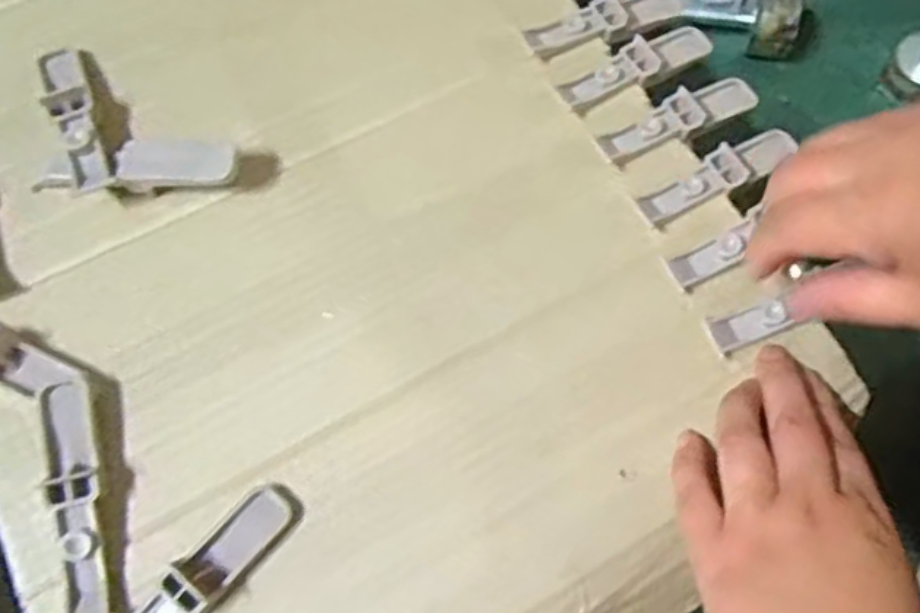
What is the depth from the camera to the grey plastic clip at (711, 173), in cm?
40.3
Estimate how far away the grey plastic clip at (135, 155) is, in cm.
38.9
